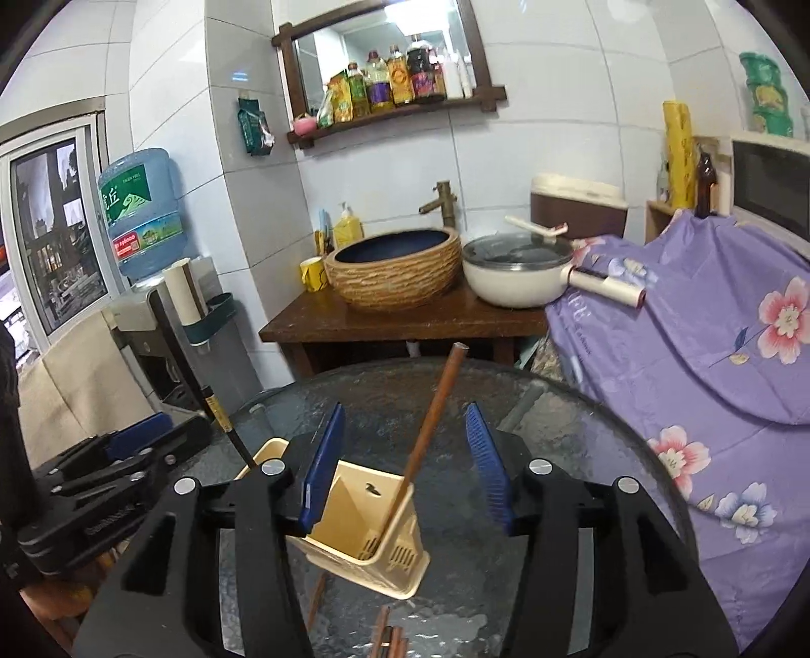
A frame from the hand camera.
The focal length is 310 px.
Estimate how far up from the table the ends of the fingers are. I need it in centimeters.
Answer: I'd estimate 25.5 cm.
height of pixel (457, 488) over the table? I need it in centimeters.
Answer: It's 0.0 cm up.
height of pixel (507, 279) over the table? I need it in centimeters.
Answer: It's 9.2 cm up.
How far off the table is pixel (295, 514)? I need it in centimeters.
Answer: It's 28.3 cm up.
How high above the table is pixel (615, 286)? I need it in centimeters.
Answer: It's 9.4 cm up.
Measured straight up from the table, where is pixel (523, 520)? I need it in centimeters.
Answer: It's 26.8 cm up.
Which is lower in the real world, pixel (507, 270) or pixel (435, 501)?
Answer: Pixel (435, 501) is lower.
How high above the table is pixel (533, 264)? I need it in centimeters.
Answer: Its height is 12.3 cm.
